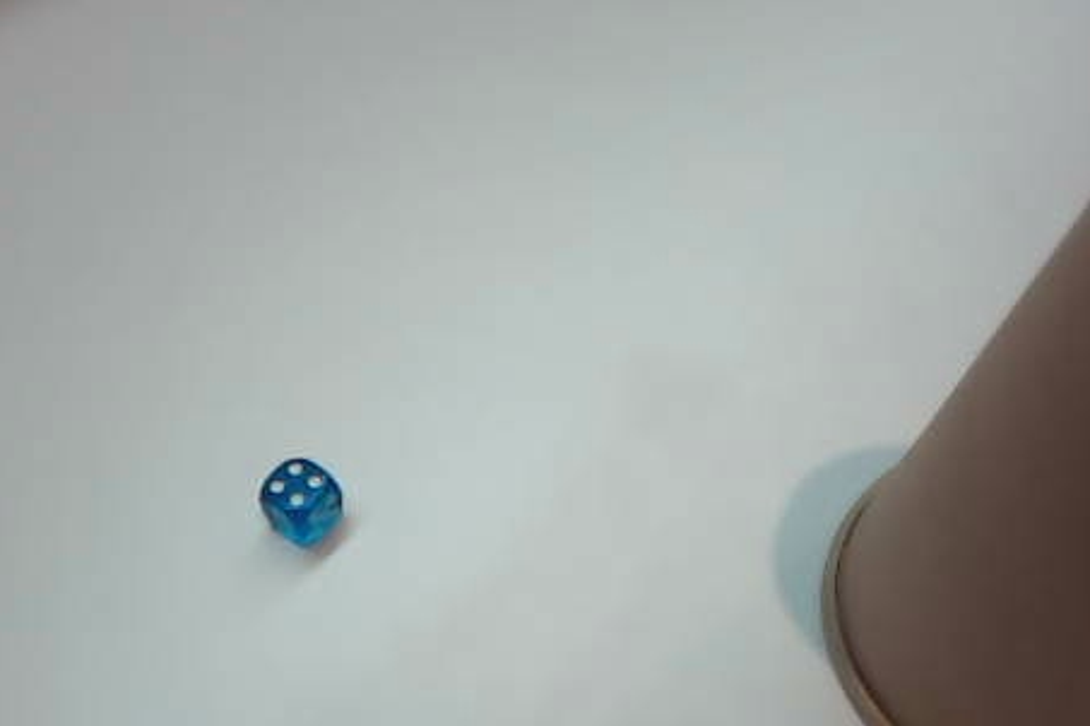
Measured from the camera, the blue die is 200 millimetres away.
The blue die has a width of 16 millimetres.
